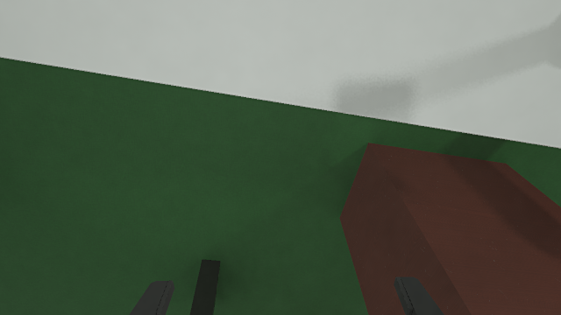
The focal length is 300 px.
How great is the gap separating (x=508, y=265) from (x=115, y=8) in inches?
44.71

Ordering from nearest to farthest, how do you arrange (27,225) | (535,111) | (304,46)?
(304,46), (535,111), (27,225)

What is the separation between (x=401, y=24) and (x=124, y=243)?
1847 millimetres

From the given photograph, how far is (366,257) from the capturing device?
1308 millimetres

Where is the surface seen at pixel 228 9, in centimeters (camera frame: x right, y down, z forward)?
(-5.9, -16.9, 34.6)

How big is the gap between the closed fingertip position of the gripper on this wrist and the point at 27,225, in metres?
2.07

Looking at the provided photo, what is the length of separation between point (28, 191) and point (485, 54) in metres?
1.92

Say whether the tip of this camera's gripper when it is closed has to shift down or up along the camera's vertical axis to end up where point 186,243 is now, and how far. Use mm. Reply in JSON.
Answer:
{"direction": "down", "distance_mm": 451}

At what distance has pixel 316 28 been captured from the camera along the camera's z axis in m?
0.36

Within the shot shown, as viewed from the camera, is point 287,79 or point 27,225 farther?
point 27,225

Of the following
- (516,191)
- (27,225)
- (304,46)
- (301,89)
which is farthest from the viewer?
(27,225)

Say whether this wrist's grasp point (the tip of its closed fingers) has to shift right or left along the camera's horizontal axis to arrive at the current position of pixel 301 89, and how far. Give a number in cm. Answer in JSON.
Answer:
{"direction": "right", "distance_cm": 2.6}

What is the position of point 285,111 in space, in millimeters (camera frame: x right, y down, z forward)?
(22, -205, 1359)

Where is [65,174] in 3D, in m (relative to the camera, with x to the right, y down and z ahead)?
(-1.048, 0.083, 1.483)

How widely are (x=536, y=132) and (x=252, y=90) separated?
1.376ft

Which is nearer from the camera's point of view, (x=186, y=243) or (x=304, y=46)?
(x=304, y=46)

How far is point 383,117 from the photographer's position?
1.395ft

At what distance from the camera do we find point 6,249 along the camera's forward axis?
5.674 ft

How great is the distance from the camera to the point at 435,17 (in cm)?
36.0

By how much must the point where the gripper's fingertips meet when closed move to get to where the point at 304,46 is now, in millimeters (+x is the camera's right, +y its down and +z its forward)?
(28, -184, 251)

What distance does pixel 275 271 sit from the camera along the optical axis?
6.319ft

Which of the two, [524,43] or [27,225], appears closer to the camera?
[524,43]

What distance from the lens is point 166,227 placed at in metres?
1.69

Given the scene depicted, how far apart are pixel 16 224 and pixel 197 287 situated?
3.370 ft

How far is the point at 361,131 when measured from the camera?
1.43 meters

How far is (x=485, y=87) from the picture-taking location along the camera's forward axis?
40.9cm

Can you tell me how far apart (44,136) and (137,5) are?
1374mm
